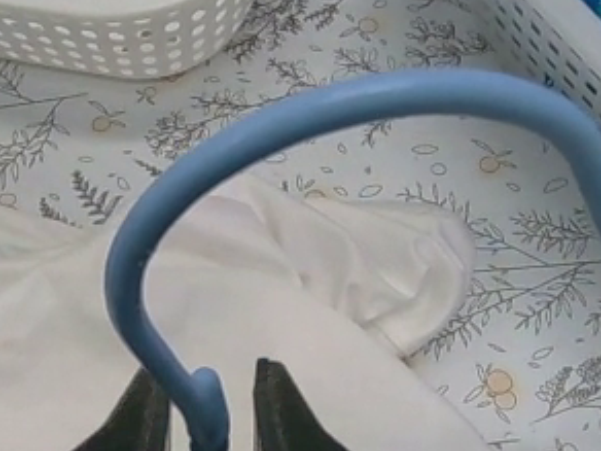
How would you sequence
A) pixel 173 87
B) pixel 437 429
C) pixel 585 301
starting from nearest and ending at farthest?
1. pixel 437 429
2. pixel 585 301
3. pixel 173 87

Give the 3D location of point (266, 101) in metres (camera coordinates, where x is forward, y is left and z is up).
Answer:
(0.380, 0.016, 0.057)

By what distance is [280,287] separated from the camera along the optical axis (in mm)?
313

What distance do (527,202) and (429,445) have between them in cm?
12.5

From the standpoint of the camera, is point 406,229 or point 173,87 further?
point 173,87

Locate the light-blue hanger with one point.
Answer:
(431, 81)

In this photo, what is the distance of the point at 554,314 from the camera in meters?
0.343

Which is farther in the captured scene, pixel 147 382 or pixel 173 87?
pixel 173 87

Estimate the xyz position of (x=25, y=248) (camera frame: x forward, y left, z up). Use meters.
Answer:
(0.346, 0.121, -0.010)

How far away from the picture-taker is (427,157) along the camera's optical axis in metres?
0.370

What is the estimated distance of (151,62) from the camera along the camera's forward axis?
355 millimetres

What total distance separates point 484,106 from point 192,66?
31.4 centimetres

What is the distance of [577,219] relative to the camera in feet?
1.179

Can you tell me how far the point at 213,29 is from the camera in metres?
0.352

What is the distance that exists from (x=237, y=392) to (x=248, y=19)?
0.624ft

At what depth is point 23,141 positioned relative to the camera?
0.372m

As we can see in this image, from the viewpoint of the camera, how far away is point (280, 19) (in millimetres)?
398

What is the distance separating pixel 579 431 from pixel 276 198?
15.1cm
